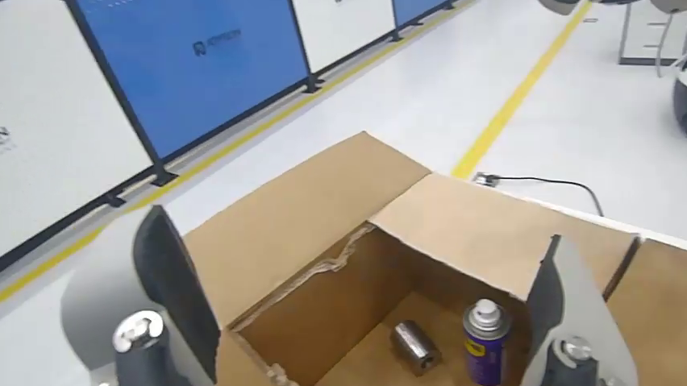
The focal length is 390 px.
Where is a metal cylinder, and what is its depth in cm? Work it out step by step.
Location: (414, 347)
Opposite edges: (396, 322), (431, 367)
Size in the image = sqrt((431 - 396)^2 + (367 - 322)^2) = 57 px
True size ≈ 6.3 cm
Distance = focal length * true size / size in the image = 390 * 6.3 / 57 = 43.1 cm
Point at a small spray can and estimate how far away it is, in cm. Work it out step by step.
Location: (486, 347)
Opposite edges: (464, 343), (505, 343)
Size in the image = 505 - 464 = 41 px
True size ≈ 3.7 cm
Distance = focal length * true size / size in the image = 390 * 3.7 / 41 = 35.2 cm
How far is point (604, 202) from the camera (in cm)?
150.3
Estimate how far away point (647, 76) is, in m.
2.290
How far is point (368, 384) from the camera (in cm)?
43.9
